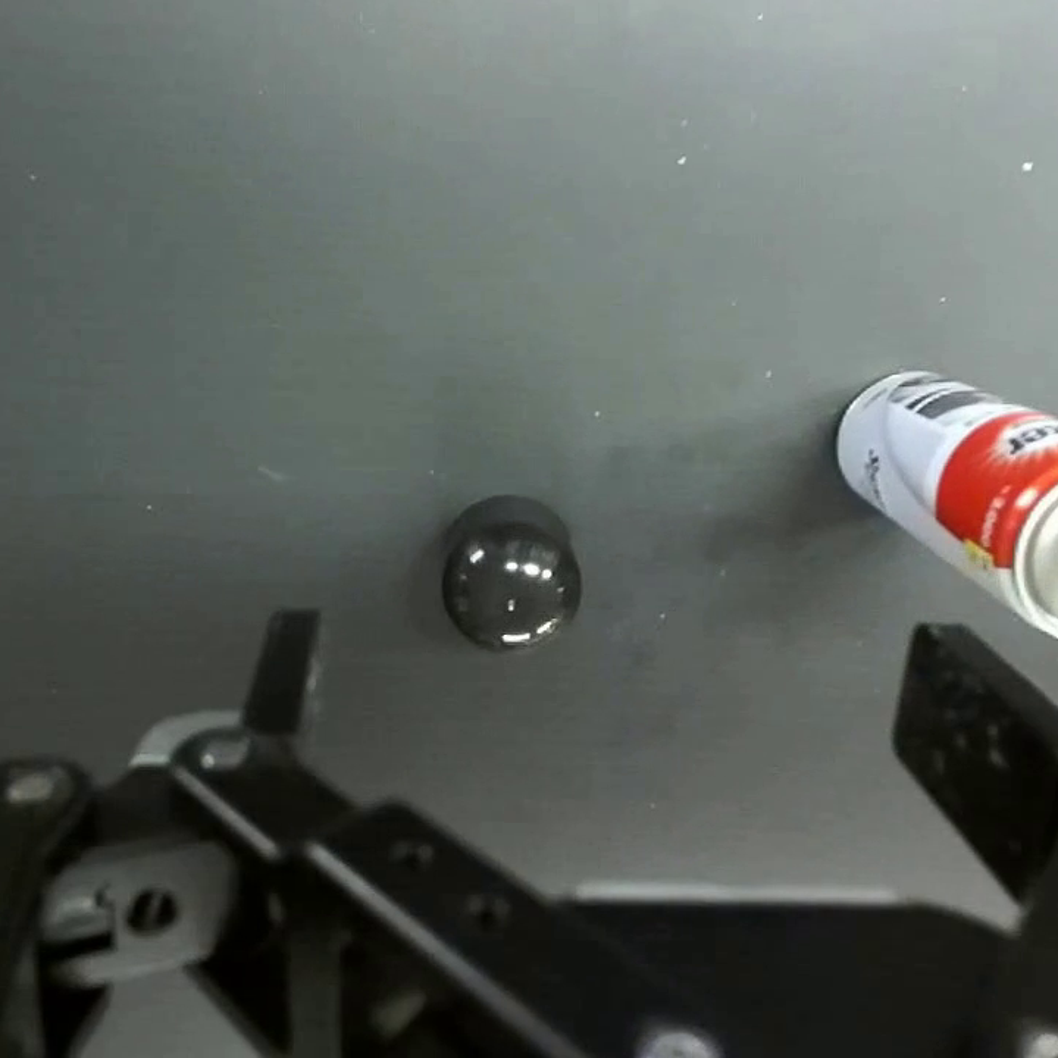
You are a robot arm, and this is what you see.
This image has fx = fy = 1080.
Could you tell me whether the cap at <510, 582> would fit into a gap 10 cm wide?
Yep.
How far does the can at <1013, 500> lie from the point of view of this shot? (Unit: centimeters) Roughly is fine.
29 cm.
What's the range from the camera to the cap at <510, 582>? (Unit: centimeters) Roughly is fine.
39 cm.
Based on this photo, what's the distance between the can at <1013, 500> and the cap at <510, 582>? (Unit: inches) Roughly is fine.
6 in.
